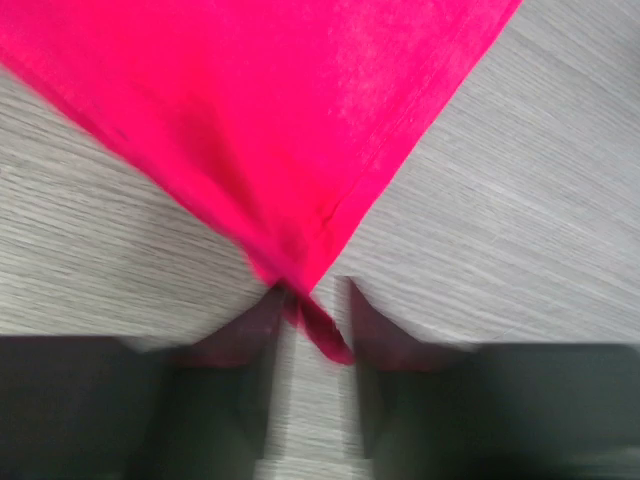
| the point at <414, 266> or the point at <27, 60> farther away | The point at <414, 266>. |
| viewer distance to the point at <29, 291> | 15.7 centimetres. |
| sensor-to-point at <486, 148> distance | 21.3 centimetres. |
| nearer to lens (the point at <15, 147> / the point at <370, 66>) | The point at <15, 147>. |
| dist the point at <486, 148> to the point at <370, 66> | 7.9 centimetres. |
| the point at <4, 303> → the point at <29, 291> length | 1.0 centimetres. |
